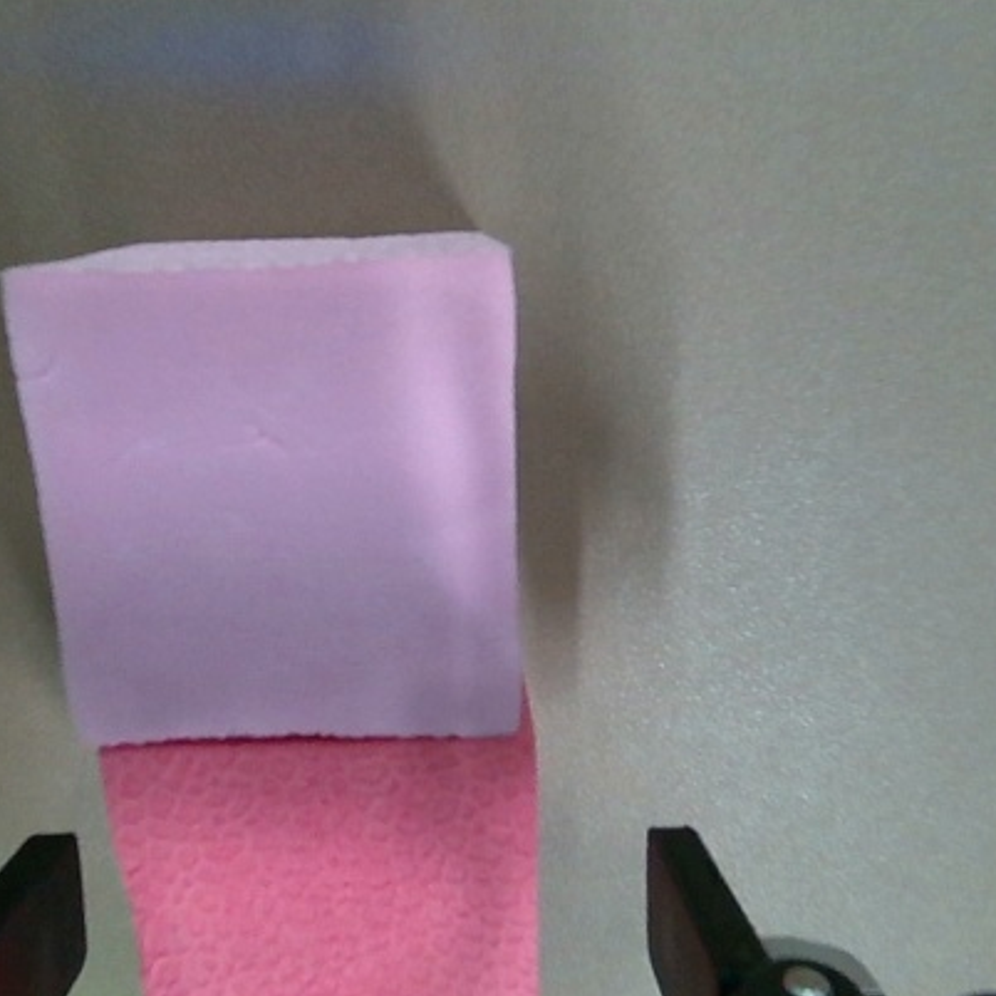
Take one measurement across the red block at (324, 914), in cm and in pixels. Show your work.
Actual size ≈ 5.7 cm
Endpoints: (137, 930), (537, 896)
Apparent size = sqrt((537 - 137)^2 + (930 - 896)^2) = 401 px
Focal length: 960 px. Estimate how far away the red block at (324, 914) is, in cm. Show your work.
Distance = focal length * actual size / apparent size = 960 * 5.7 / 401 = 13.6 cm
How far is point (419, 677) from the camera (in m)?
0.124
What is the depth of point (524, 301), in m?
0.170
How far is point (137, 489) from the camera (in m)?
0.119
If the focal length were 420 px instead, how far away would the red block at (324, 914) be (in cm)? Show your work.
Distance = focal length * actual size / apparent size = 420 * 5.7 / 401 = 6.0 cm
